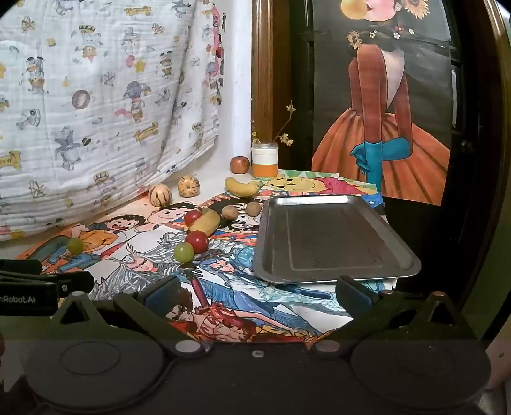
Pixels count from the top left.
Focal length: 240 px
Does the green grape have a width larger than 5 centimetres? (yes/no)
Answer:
no
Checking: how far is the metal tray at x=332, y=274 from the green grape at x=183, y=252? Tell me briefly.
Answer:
Somewhere around 17.6 centimetres.
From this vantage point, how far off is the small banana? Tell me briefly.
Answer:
Looks like 34.2 centimetres.
